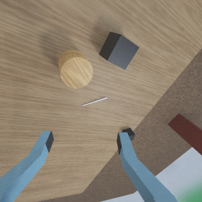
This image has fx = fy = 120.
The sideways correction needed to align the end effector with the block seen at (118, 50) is 4.3 centimeters to the right.
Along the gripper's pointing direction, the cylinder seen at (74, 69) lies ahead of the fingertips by 7.4 centimeters.
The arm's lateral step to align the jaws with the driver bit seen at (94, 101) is 1.0 centimeters to the right.
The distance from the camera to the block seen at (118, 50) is 16.7 centimeters.
